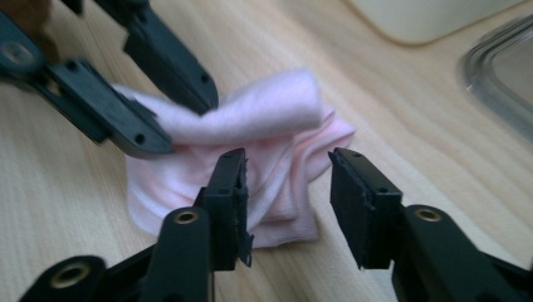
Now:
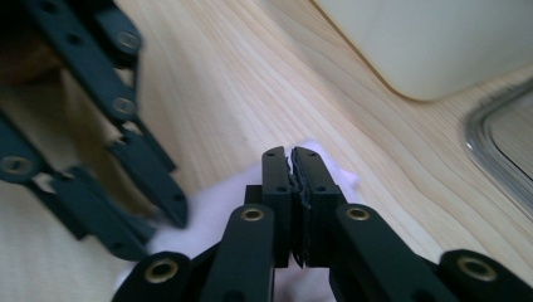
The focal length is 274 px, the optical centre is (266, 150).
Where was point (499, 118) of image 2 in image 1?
[501, 54]
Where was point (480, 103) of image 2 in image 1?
[481, 42]
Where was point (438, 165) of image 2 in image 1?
[432, 106]
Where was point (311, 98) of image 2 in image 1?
[298, 52]
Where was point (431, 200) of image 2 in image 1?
[425, 141]
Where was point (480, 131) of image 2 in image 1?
[481, 69]
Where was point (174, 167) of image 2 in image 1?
moved
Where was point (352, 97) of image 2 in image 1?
[341, 47]
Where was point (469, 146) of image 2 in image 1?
[469, 85]
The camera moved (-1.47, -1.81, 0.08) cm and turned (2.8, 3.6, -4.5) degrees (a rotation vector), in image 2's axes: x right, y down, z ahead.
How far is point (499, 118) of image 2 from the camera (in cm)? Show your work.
In image 1: (501, 54)
Lens distortion: small
Corrected for the turn = (501, 54) rotated by (-2.8, -3.6, 4.5) degrees = (475, 90)
Disparity in y = 90 - 118 = -28 px
Pixels from centre = 90 - 150 = -60 px
Depth = (focal length × move down - pixels from centre × move ahead) / disparity = (274 × (-1.81) - (-60) × 0.08) / (-28) = (-495.94 - (-4.8)) / (-28) = -491.14 / (-28) = 17.5 cm
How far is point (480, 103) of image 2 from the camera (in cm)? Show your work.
In image 1: (481, 42)
Lens distortion: small
Corrected for the turn = (481, 42) rotated by (-2.8, -3.6, 4.5) degrees = (458, 77)
Disparity in y = 77 - 103 = -26 px
Pixels from centre = 77 - 150 = -73 px
Depth = (focal length × move down - pixels from centre × move ahead) / disparity = (274 × (-1.81) - (-73) × 0.08) / (-26) = (-495.94 - (-5.84)) / (-26) = -490.1 / (-26) = 18.9 cm
